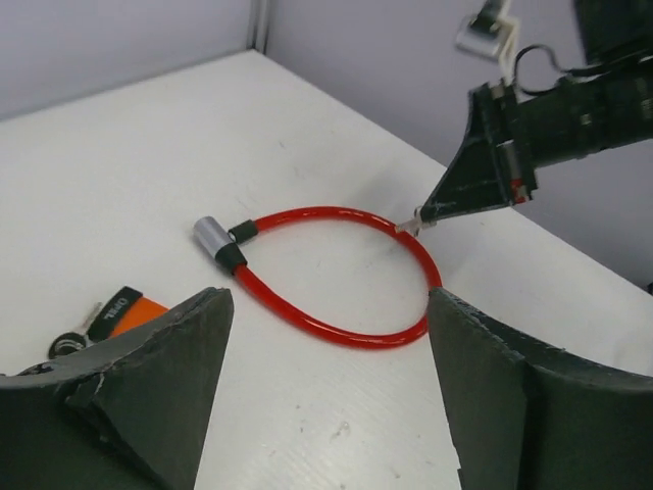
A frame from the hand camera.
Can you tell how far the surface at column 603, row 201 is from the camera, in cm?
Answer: around 52.5 cm
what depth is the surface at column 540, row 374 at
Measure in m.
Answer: around 0.072 m
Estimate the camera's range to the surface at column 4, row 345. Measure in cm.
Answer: around 28.2 cm
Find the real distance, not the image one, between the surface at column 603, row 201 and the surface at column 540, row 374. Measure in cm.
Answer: around 56.5 cm
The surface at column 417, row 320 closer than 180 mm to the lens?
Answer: no
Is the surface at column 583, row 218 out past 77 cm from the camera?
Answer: no
